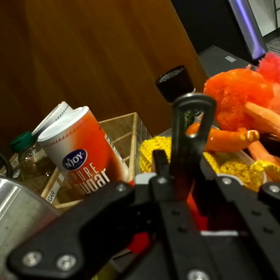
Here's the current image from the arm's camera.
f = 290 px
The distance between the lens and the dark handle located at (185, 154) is 5.7 inches.
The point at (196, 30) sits 42.5 inches from the camera.
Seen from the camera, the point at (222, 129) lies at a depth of 14.0 inches.
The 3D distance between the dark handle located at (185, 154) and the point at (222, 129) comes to 8.9 inches.
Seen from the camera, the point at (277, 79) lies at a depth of 13.7 inches.
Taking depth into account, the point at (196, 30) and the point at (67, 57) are 26.4 inches apart.
